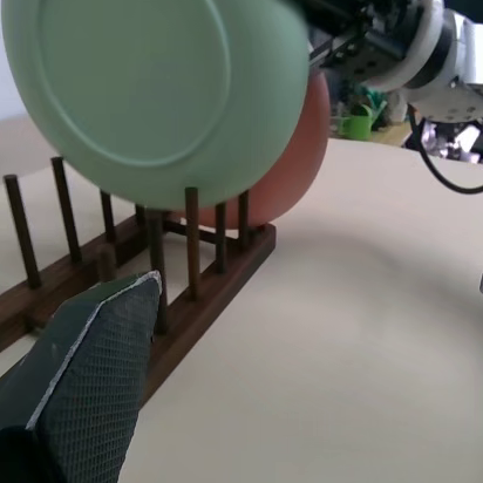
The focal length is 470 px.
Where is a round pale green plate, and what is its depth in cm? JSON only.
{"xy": [217, 81], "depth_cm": 24.6}
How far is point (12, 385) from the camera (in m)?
0.061
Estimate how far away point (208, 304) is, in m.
0.308
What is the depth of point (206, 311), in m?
0.304
